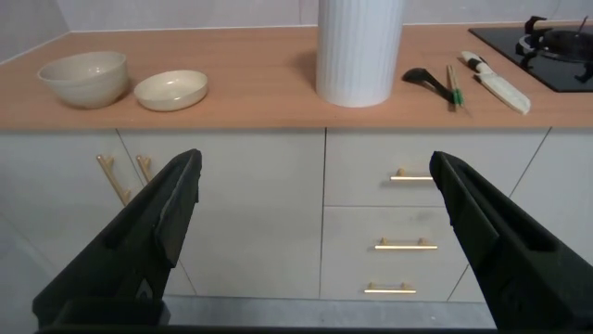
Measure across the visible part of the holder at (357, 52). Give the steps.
Actual size ≈ 12.0 cm
Endpoints: (317, 51), (396, 54)
Size in the image = √((396 - 317)² + (54 - 51)²) = 79 px
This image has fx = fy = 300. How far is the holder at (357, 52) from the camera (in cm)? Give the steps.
Depth = focal length · actual size / size in the image = 300 · 12.0 / 79 = 45.6 cm
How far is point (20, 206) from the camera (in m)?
0.65
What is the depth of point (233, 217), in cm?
65.3
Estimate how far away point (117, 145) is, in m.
0.53
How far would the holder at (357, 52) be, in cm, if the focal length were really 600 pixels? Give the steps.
Depth = focal length · actual size / size in the image = 600 · 12.0 / 79 = 91.1 cm
